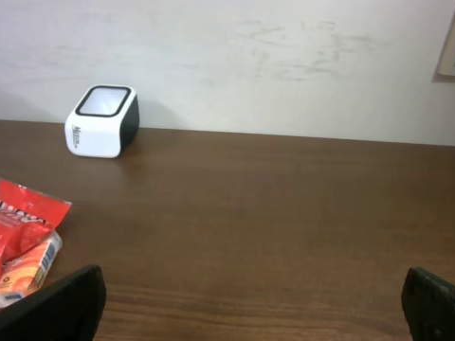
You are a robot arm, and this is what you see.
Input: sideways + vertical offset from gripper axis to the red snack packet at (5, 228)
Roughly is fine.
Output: left 22 cm, down 9 cm
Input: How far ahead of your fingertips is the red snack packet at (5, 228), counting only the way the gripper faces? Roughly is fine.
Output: 15 cm
